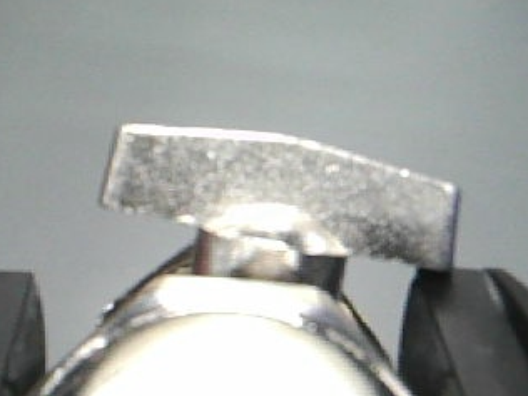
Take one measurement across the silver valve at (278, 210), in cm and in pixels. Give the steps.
Real size: about 2.0 cm
Opposite edges: (268, 280), (290, 138)
Size in pixels = sqrt((290 - 268)^2 + (280 - 138)^2) = 144 px
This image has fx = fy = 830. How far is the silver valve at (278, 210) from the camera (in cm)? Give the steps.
Distance = focal length * real size / size in pixels = 830 * 2.0 / 144 = 11.5 cm
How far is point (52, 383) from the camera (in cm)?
10.6
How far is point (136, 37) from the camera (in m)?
2.132
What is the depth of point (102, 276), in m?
1.515
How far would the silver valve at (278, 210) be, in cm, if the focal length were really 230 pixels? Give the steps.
Distance = focal length * real size / size in pixels = 230 * 2.0 / 144 = 3.2 cm
